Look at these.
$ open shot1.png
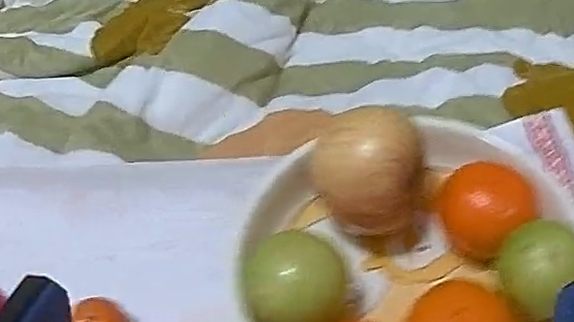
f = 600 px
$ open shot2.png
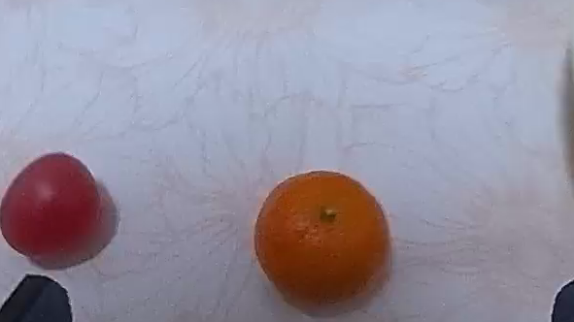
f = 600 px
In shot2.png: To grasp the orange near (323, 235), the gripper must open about 3.6 cm.
